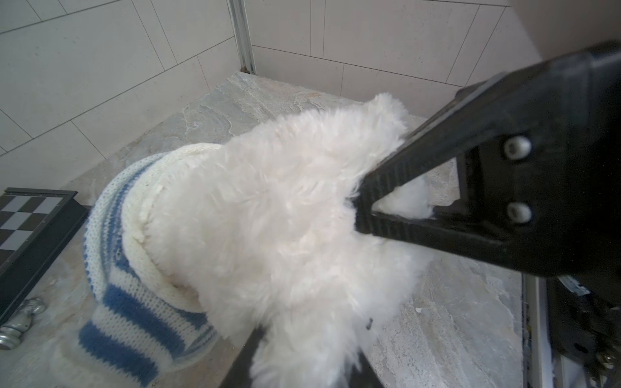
Query: How much distance lies between point (300, 102) and point (207, 209), point to point? Give it in inches. No need to be exact. Return JSON.
Result: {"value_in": 20}
Query: Nearer to camera: point (251, 92), or point (54, 80)? Return JSON.
Result: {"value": "point (54, 80)"}
Query: Estimate how far point (409, 87) lies from point (293, 263) in the physical scene. Give it in inches. No need to be exact. Return JSON.
Result: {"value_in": 23}
Query: what depth is point (207, 209) at
Give it in inches. No need to be exact. Return JSON.
Result: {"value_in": 4}
